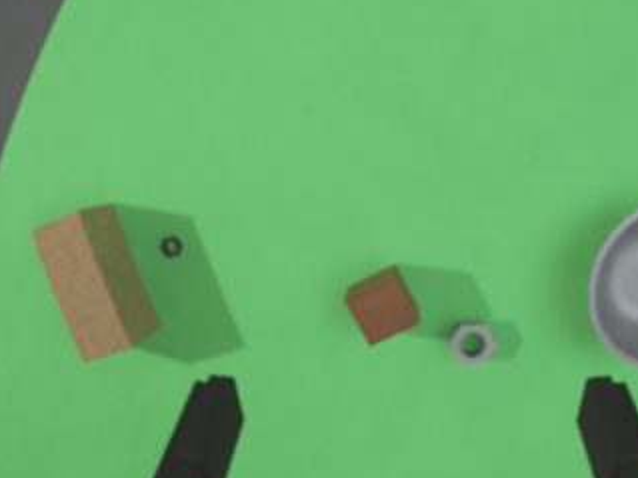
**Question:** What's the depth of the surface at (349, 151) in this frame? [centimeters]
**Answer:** 25.7 centimetres

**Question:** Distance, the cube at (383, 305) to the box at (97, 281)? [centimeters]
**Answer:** 13.0 centimetres

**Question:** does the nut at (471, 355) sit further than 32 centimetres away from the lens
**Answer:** no

